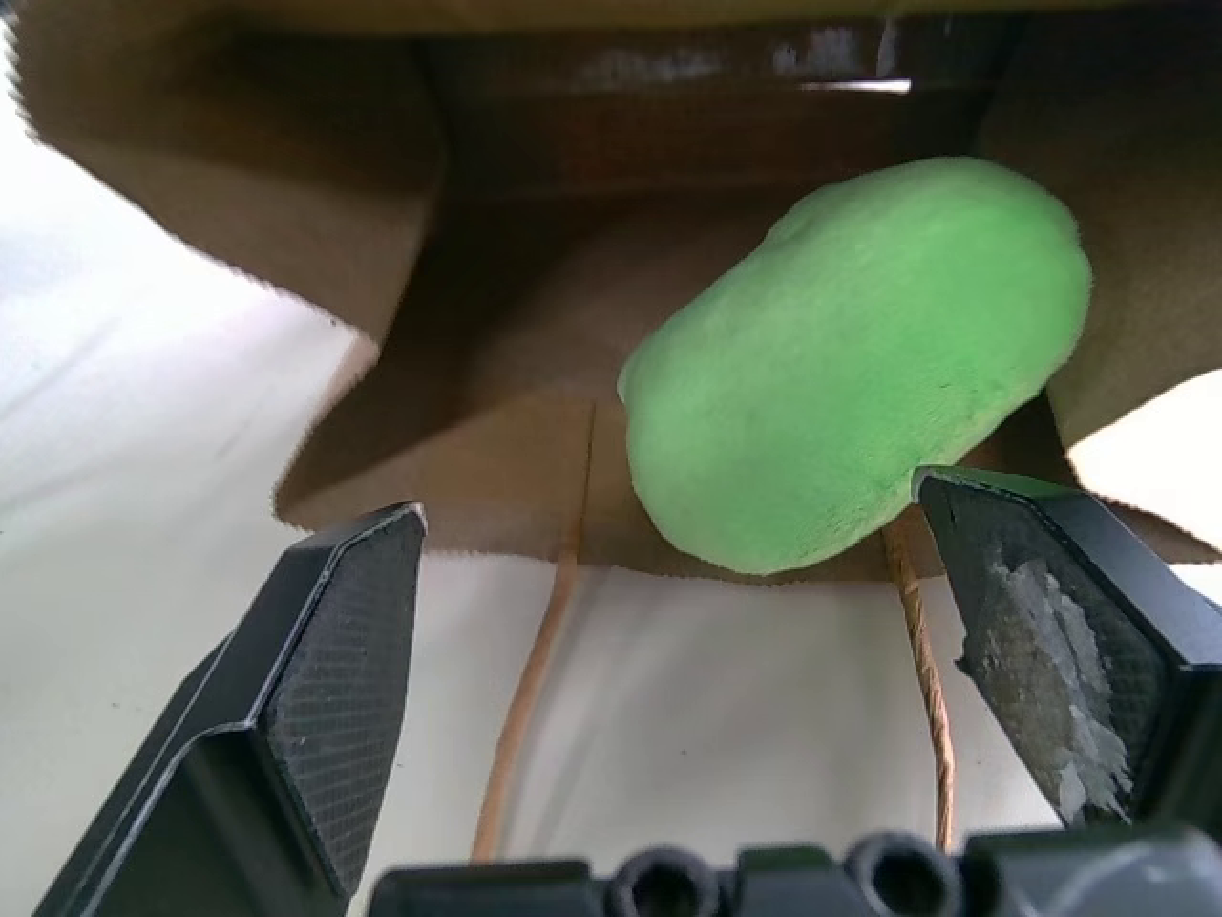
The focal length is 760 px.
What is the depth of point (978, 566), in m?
0.085
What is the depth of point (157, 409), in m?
0.213
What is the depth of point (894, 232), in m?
0.114
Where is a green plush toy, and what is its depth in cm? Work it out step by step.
Position in the image: (909, 304)
Edges: (655, 525), (1042, 190)
Size in the image = √((1042 - 655)² + (525 - 190)²) = 512 px
Physical size ≈ 8.1 cm
Distance from the camera = focal length × physical size / size in the image = 760 × 8.1 / 512 = 12.0 cm
